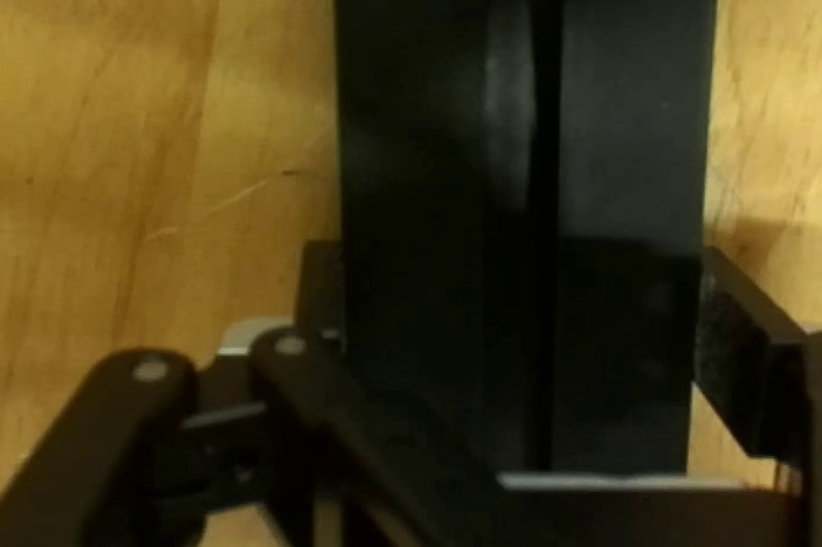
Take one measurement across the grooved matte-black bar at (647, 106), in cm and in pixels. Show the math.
True size ≈ 2.4 cm
Edge pixels: (561, 105), (708, 108)
Size in pixels = √((708 - 561)² + (108 - 105)²) = 147 px
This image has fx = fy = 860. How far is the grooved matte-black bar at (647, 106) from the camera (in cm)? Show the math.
Distance = focal length · true size / size in pixels = 860 · 2.4 / 147 = 14.0 cm
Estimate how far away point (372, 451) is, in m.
0.090
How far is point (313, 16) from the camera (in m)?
0.164
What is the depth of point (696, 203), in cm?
14.4
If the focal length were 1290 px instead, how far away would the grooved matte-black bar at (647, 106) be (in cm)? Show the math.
Distance = focal length · true size / size in pixels = 1290 · 2.4 / 147 = 21.1 cm
